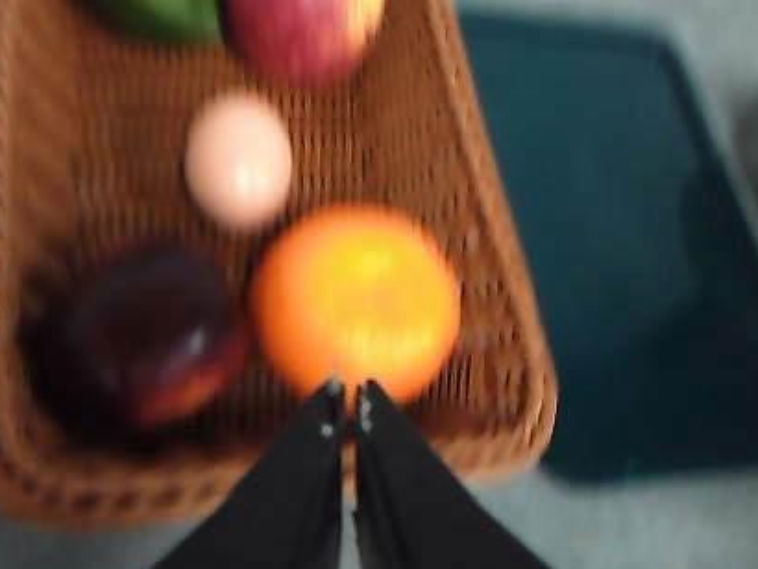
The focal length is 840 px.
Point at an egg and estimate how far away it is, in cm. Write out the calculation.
Location: (241, 157)
Edge pixels: (237, 93), (237, 231)
Size in pixels = 231 - 93 = 138 px
Physical size ≈ 5.8 cm
Distance = focal length · physical size / size in pixels = 840 · 5.8 / 138 = 35.3 cm
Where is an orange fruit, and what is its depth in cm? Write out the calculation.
Location: (357, 300)
Edge pixels: (250, 293), (460, 307)
Size in pixels = √((460 - 250)² + (307 - 293)²) = 210 px
Physical size ≈ 7.6 cm
Distance = focal length · physical size / size in pixels = 840 · 7.6 / 210 = 30.4 cm
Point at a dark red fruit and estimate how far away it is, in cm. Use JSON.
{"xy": [135, 340], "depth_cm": 25.8}
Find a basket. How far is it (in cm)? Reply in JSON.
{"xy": [19, 244], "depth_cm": 27.9}
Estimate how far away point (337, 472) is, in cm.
10.5
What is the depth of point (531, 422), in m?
0.29
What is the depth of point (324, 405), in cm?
11.6
